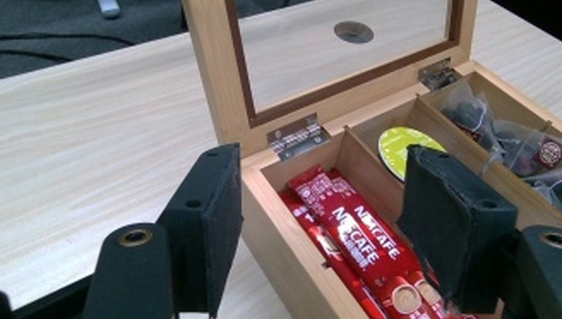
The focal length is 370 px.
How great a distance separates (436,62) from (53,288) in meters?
0.31

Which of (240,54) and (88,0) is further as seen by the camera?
(88,0)

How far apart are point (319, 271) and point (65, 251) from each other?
0.18 m

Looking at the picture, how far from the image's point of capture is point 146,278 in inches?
2.35

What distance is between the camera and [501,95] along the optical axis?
286 millimetres

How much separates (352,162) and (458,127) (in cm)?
7.9

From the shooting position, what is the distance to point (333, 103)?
0.24m

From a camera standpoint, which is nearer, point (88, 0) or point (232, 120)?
point (232, 120)

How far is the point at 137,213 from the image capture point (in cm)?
27.9

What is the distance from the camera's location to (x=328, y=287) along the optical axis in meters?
0.18

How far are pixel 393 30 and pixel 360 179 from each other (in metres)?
0.11

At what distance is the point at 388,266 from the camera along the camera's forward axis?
0.20 metres

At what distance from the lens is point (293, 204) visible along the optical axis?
0.24 meters

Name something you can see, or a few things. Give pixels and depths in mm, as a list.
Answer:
- red sticks [367,254]: 208 mm

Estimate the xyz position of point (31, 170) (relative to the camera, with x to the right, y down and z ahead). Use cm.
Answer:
(-19.5, 0.9, 29.6)

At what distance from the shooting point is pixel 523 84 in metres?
0.41

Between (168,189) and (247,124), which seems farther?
(168,189)

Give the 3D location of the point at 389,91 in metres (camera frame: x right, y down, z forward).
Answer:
(0.080, -0.050, 0.269)
